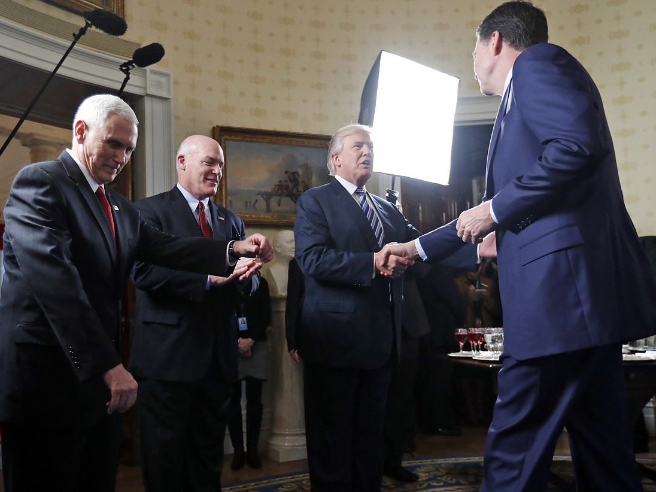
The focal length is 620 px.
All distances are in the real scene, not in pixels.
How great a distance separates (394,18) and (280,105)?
1.41 metres

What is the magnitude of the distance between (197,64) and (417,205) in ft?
8.21

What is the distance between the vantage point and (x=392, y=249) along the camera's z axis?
2.38 m

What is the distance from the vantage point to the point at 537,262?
155 cm

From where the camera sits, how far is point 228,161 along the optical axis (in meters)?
4.95

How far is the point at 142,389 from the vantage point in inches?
91.2

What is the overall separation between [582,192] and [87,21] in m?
3.14

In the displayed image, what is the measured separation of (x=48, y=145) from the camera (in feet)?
27.7

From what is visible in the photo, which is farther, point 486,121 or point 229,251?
point 486,121

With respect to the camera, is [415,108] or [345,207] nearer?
[345,207]

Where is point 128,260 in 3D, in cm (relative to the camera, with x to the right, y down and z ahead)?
(-60, 4, 185)

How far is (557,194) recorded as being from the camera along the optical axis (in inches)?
61.3

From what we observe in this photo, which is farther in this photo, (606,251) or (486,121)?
(486,121)

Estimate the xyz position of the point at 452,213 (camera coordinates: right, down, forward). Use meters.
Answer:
(1.30, -0.33, 6.48)

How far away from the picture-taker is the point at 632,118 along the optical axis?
5.42m

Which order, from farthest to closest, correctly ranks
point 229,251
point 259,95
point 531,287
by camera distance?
point 259,95 > point 229,251 > point 531,287

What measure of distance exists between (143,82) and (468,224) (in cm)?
350

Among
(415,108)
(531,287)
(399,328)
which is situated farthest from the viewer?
(415,108)

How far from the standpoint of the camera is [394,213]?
9.56 feet

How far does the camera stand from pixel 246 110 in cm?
512

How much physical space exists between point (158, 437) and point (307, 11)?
427 cm

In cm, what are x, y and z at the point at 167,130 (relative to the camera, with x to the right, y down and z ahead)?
(-120, -86, 463)

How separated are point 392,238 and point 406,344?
1.77 meters
